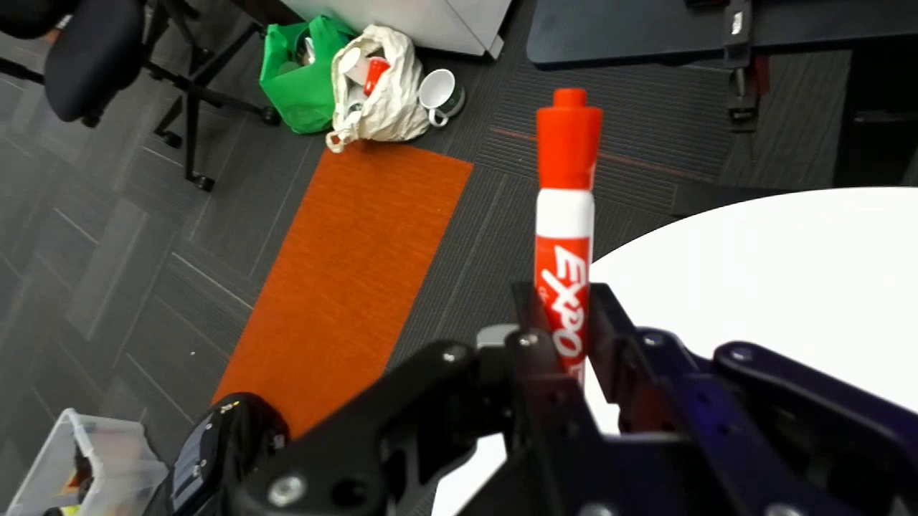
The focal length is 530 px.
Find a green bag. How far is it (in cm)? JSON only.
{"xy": [297, 90], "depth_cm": 152.4}
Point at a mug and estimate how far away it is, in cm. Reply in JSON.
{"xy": [441, 92], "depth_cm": 138.9}
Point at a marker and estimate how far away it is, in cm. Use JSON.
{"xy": [569, 122], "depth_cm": 13.8}
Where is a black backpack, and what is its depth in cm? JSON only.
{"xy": [237, 436], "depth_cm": 133.2}
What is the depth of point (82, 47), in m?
1.546
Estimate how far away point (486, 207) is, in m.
1.321
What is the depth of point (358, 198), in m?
1.534
